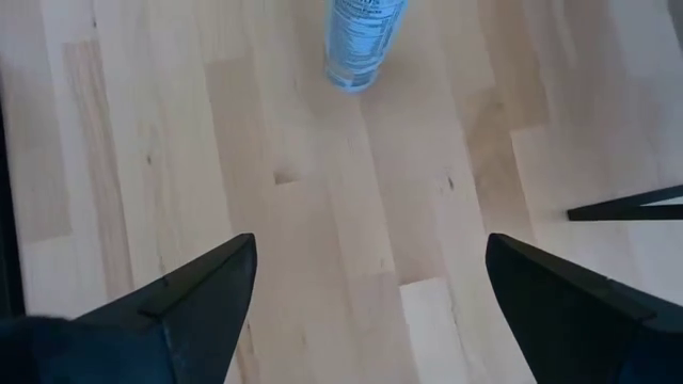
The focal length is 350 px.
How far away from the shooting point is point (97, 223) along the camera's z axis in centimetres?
31.6

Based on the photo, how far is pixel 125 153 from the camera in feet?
1.060

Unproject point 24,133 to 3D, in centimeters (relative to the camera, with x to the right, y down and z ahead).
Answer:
(-29.8, -5.4, 32.1)

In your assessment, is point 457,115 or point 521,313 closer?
point 521,313

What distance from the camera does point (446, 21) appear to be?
1.154 feet

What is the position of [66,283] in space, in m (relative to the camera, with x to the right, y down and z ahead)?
(-0.249, 0.083, 0.310)

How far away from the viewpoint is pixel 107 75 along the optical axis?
329 mm

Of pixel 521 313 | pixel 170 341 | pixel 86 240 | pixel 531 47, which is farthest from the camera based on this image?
pixel 531 47

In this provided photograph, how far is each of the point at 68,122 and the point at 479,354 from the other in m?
0.445

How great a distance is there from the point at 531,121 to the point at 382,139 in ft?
0.506

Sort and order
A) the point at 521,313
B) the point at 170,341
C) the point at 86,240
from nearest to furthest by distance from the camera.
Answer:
1. the point at 170,341
2. the point at 521,313
3. the point at 86,240

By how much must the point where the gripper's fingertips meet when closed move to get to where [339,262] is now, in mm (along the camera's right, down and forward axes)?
(-12, 48, 214)

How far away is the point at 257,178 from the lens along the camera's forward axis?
327 millimetres

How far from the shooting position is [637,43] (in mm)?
361

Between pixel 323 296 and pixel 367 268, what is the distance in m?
0.048

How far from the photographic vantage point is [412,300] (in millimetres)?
323

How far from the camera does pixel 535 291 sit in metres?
0.086

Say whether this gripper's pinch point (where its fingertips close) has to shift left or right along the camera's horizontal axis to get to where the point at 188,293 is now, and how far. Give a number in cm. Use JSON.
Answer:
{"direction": "left", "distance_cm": 4.0}

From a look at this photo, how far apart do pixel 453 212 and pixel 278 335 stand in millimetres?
200

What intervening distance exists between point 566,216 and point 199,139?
14.39 inches

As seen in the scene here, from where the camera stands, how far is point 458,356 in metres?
0.320

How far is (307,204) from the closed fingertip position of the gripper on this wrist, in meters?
0.222

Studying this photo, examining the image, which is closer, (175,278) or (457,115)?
(175,278)

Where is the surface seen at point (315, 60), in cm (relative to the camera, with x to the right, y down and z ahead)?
(-2.6, -13.0, 34.1)

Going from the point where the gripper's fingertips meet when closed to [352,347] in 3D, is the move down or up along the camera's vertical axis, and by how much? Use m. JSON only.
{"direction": "down", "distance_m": 0.124}

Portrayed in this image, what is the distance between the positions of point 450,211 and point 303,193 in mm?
143
